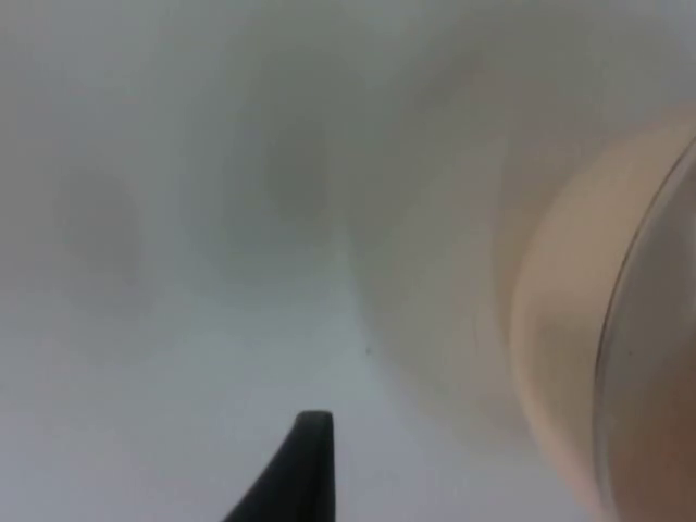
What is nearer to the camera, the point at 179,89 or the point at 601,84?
the point at 179,89

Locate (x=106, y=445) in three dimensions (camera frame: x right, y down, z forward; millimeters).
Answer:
(-63, 44, 171)

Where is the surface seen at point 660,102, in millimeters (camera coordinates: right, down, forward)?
(100, -55, 219)

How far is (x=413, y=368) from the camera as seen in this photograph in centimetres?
20.2

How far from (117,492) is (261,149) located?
9.6 cm

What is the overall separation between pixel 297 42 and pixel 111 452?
0.377 feet

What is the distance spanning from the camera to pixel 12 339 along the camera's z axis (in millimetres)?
158

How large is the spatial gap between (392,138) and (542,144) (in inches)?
1.97

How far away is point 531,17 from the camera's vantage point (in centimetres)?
19.5

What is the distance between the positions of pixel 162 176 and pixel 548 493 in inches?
6.55

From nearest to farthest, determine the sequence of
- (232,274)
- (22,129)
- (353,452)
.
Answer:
(22,129) < (232,274) < (353,452)

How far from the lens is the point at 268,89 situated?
170 mm

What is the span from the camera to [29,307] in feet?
0.519

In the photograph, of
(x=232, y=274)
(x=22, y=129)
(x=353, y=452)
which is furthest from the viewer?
(x=353, y=452)

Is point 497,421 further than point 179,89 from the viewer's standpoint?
Yes

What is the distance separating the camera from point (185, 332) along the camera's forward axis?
174mm

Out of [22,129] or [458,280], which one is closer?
[22,129]

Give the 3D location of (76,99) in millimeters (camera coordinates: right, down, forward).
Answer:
(-63, -40, 154)

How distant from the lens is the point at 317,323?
0.187 metres

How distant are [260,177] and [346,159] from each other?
0.024 meters

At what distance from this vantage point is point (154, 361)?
0.172 metres

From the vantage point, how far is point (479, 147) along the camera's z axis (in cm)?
19.6

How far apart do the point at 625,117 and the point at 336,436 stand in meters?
0.135
